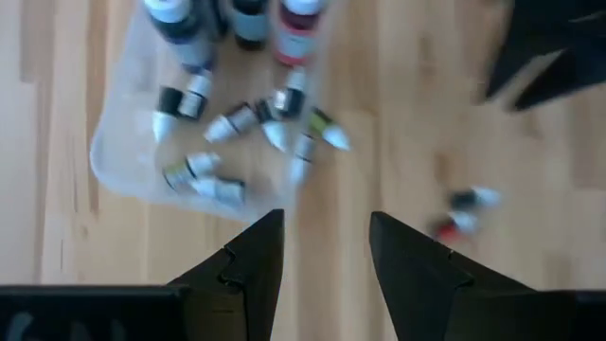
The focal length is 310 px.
Query: In the image seen by the wrist camera, must the arm shift upward or downward to aim at the red-labelled food coloring bottle at [294, 19]?
a. up b. down
Result: a
Query: Does the end effector need a leftward or rightward shift to align with the red-labelled food coloring bottle at [294, 19]?
a. left b. right
Result: a
Query: Along the line the hand is pointing, how far ahead of the fingertips does the red-labelled food coloring bottle at [294, 19] lie?
a. 16.6 cm b. 36.3 cm
Result: a
